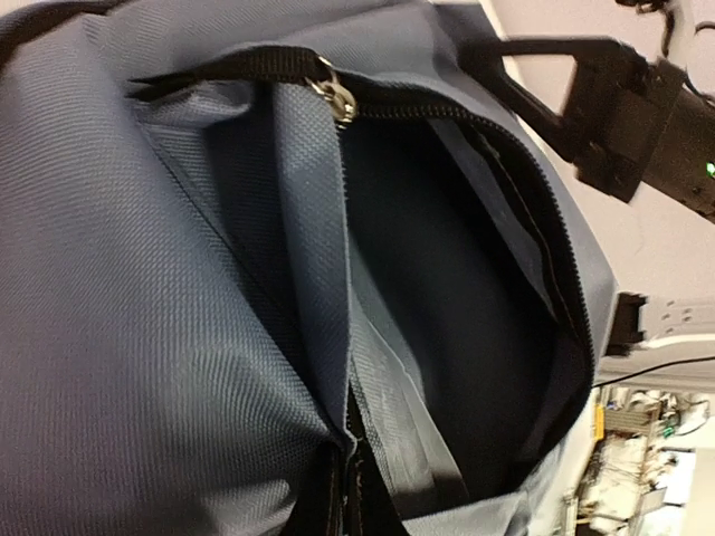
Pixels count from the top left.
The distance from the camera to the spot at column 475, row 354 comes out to 130 millimeters.
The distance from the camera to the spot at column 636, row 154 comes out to 127 millimeters.
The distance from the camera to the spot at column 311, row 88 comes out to 84 millimeters.
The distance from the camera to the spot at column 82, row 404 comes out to 62 millimeters.
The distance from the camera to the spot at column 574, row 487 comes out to 686 millimeters.
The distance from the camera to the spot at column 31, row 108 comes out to 64 millimeters.
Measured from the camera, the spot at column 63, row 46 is 69 millimeters away.
